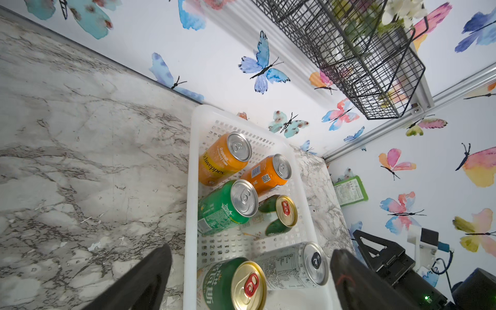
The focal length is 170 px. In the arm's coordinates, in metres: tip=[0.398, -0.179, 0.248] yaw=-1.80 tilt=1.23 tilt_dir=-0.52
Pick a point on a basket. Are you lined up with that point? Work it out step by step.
Basket: at (209, 249)
Where the gripper would land if lowered vertically: (143, 284)
Error right in the image ≈ 0.089 m
Error up in the image ≈ 0.051 m
Image right, in the arm's axes = (cos(yaw), sin(yaw)) = (cos(-1.80), sin(-1.80)) = (-0.227, -0.974)
Image up, in the arm's axes = (-sin(yaw), cos(yaw)) = (0.974, -0.227)
Move = error right * image right + error up * image up = 0.089 * (-0.227, -0.974) + 0.051 * (0.974, -0.227) = (0.029, -0.098) m
New position = tip + move = (0.398, -0.179) + (0.029, -0.098) = (0.427, -0.277) m
Length of the move = sqrt(0.029^2 + (-0.098)^2) = 0.102 m
Lined up (within 0.02 m)? 0.102 >= 0.02, so no
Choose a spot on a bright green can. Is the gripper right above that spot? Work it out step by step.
Bright green can: at (226, 209)
Where the gripper would land if lowered vertically: (143, 284)
Error right in the image ≈ 0.053 m
Error up in the image ≈ 0.076 m
Image right, in the arm's axes = (cos(yaw), sin(yaw)) = (cos(-1.80), sin(-1.80)) = (-0.227, -0.974)
Image up, in the arm's axes = (-sin(yaw), cos(yaw)) = (0.974, -0.227)
Move = error right * image right + error up * image up = 0.053 * (-0.227, -0.974) + 0.076 * (0.974, -0.227) = (0.062, -0.069) m
New position = tip + move = (0.398, -0.179) + (0.062, -0.069) = (0.460, -0.248) m
Length of the move = sqrt(0.062^2 + (-0.069)^2) = 0.093 m
Lined up (within 0.02 m)? 0.093 >= 0.02, so no
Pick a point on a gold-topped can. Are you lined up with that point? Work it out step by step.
Gold-topped can: at (238, 273)
Where the gripper would land if lowered vertically: (143, 284)
Error right in the image ≈ 0.068 m
Error up in the image ≈ 0.006 m
Image right, in the arm's axes = (cos(yaw), sin(yaw)) = (cos(-1.80), sin(-1.80)) = (-0.227, -0.974)
Image up, in the arm's axes = (-sin(yaw), cos(yaw)) = (0.974, -0.227)
Move = error right * image right + error up * image up = 0.068 * (-0.227, -0.974) + 0.006 * (0.974, -0.227) = (-0.010, -0.068) m
New position = tip + move = (0.398, -0.179) + (-0.010, -0.068) = (0.388, -0.247) m
Length of the move = sqrt((-0.010)^2 + (-0.068)^2) = 0.069 m
Lined up (within 0.02 m)? 0.069 >= 0.02, so no
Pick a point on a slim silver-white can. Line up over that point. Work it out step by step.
Slim silver-white can: at (295, 267)
Where the gripper would land if lowered vertically: (143, 284)
Error right in the image ≈ 0.156 m
Error up in the image ≈ 0.017 m
Image right, in the arm's axes = (cos(yaw), sin(yaw)) = (cos(-1.80), sin(-1.80)) = (-0.227, -0.974)
Image up, in the arm's axes = (-sin(yaw), cos(yaw)) = (0.974, -0.227)
Move = error right * image right + error up * image up = 0.156 * (-0.227, -0.974) + 0.017 * (0.974, -0.227) = (-0.019, -0.156) m
New position = tip + move = (0.398, -0.179) + (-0.019, -0.156) = (0.379, -0.335) m
Length of the move = sqrt((-0.019)^2 + (-0.156)^2) = 0.157 m
Lined up before moving (within 0.02 m)? 0.157 >= 0.02, so no
